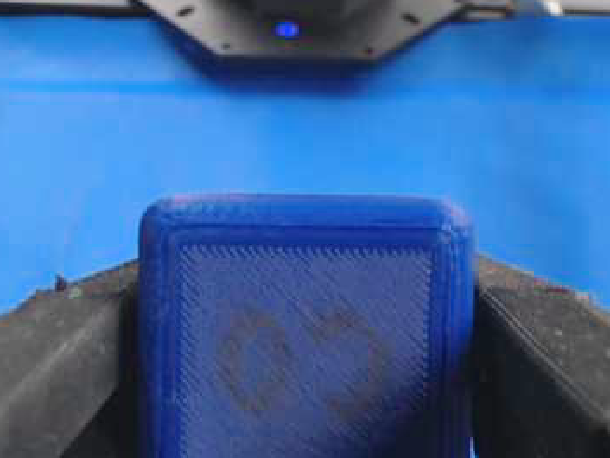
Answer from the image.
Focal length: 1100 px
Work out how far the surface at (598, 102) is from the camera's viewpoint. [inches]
Approx. 24.3 inches.
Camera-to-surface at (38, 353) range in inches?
Approx. 4.6 inches.
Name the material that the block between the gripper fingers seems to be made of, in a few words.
Plastic, likely 3D-printed
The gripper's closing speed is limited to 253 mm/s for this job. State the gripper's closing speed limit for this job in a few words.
253 mm/s
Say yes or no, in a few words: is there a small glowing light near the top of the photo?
Yes, there is
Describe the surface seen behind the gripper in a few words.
A plain, bright blue surface
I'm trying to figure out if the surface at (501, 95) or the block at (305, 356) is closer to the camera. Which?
The block at (305, 356).
